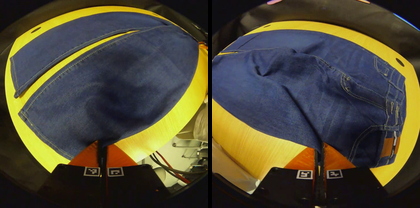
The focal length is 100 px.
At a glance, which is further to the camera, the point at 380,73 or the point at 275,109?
the point at 380,73

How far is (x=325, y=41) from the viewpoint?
21.2 cm

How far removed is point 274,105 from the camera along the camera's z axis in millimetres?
150

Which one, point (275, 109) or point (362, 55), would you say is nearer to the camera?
point (275, 109)

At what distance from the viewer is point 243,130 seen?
0.474 ft

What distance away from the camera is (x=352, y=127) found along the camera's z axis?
135 millimetres

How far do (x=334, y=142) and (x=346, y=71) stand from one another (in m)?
0.156

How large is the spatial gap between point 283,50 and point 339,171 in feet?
0.919

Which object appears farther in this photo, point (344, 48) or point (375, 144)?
point (344, 48)

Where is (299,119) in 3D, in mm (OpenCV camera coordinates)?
(-26, 27, 143)

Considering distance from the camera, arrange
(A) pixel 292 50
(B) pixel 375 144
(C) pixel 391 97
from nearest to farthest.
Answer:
(B) pixel 375 144 < (C) pixel 391 97 < (A) pixel 292 50

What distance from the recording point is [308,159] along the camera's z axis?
0.303ft

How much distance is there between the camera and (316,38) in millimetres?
216

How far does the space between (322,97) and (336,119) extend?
0.047 m

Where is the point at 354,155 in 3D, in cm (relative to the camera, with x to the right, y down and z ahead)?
(6.2, 9.4, 11.8)

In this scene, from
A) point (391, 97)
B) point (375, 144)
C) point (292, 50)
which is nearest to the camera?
point (375, 144)

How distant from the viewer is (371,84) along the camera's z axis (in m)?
0.164

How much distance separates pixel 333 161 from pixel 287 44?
31.6cm

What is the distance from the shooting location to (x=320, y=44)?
0.670 ft

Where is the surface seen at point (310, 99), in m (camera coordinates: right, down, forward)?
(-0.010, -0.008, 0.155)

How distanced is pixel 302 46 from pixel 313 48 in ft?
0.098

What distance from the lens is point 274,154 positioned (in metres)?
0.135

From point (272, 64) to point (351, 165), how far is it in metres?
0.238
